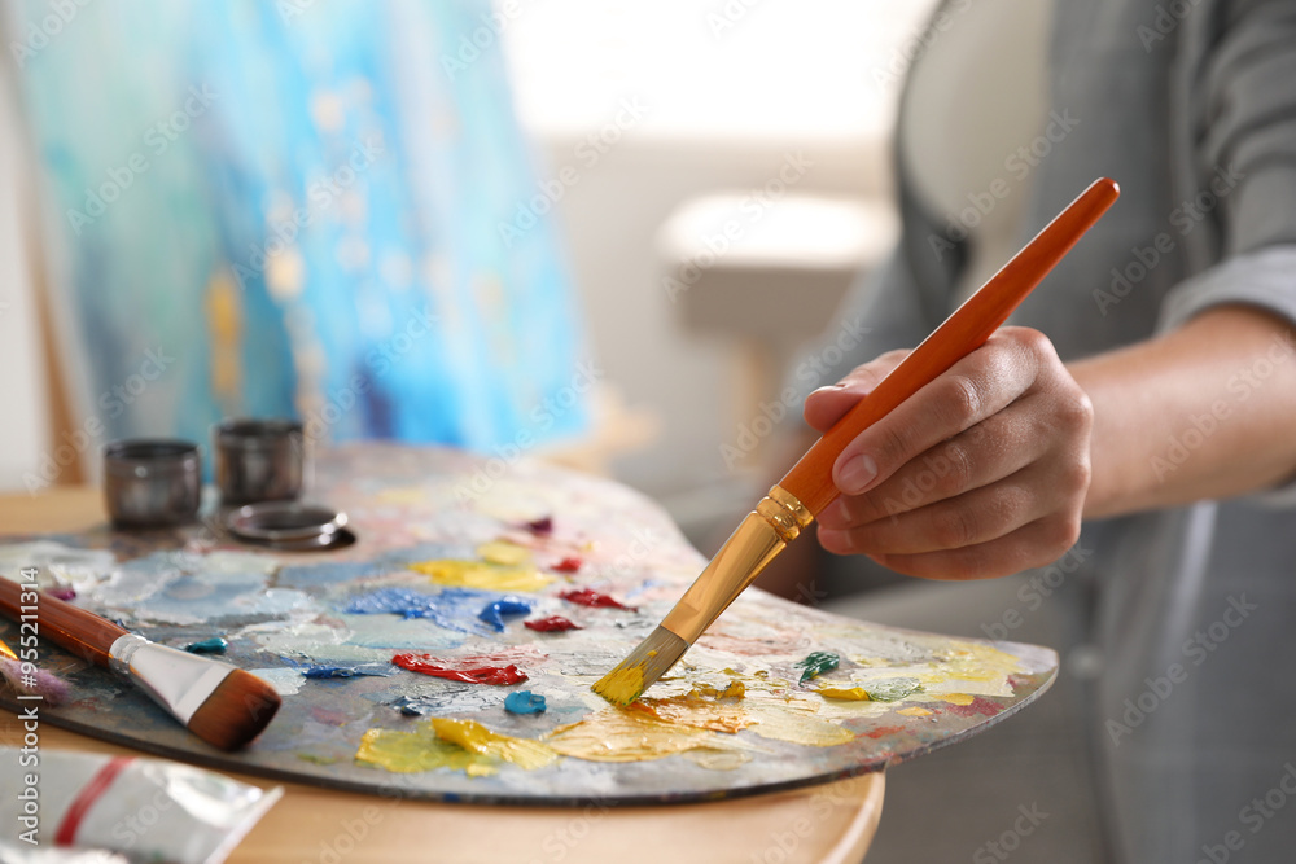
what depth is the orange wooden brush handle at pixel (950,341) at
A. 286 mm B. 98 mm C. 167 mm D. 488 mm
Answer:
D.
what depth is the paint jar at pixel (152,482) at
A. 604 mm B. 359 mm
Answer:
A.
what depth is the paintbrush at pixel (827,450) at
A. 493 mm B. 1402 mm C. 990 mm D. 699 mm
Answer:
A.
what depth is pixel (414,715) at
A. 289 mm B. 463 mm
Answer:
B.
